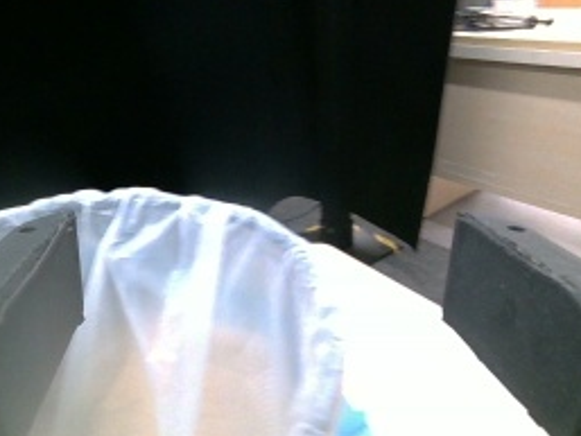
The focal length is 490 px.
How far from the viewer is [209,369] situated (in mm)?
277

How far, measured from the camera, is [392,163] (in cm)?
159.1

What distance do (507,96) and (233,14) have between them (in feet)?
2.856

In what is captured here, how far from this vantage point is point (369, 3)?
1433mm

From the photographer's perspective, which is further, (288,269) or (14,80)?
(14,80)

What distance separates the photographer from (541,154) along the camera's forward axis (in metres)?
1.589

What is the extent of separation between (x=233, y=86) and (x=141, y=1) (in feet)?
1.332

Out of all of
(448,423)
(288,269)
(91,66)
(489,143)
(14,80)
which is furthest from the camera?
(489,143)

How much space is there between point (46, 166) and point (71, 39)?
13.07 inches

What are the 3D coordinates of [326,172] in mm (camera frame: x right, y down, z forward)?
(121, -162, 1788)

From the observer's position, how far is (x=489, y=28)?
1.702 metres

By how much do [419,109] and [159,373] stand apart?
1.290 m

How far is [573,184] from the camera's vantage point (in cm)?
155.4

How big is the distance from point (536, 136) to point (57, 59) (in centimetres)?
138.2

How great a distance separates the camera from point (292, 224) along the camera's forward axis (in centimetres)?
193.0

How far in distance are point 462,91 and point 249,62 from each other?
714mm

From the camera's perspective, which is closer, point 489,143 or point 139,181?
point 139,181

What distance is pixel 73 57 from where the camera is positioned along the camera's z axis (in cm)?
116.5

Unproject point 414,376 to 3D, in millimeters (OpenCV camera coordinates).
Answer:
(119, 155, 508)

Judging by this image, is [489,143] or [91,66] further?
[489,143]

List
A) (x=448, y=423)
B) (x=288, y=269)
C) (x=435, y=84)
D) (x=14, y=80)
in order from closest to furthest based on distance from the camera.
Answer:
1. (x=288, y=269)
2. (x=448, y=423)
3. (x=14, y=80)
4. (x=435, y=84)

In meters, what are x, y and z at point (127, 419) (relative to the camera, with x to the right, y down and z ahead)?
(-0.103, 0.128, 0.302)

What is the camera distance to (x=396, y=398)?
482 millimetres
